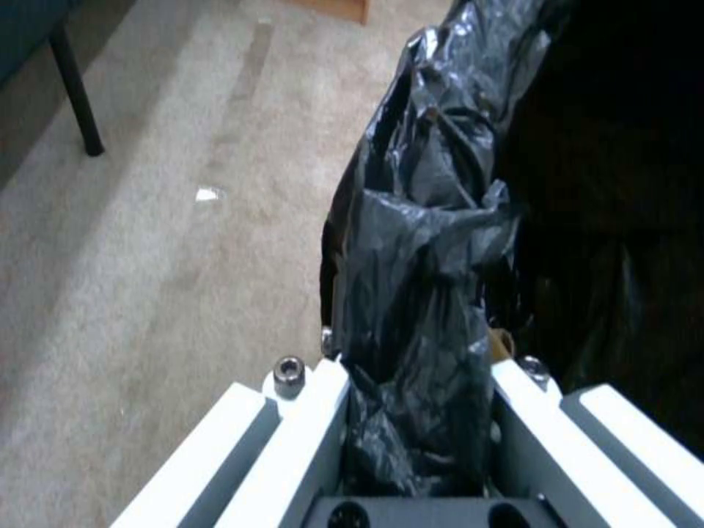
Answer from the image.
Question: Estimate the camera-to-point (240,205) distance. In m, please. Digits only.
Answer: 0.645

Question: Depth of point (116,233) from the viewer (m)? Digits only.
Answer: 0.565

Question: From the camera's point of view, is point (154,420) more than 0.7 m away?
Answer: no

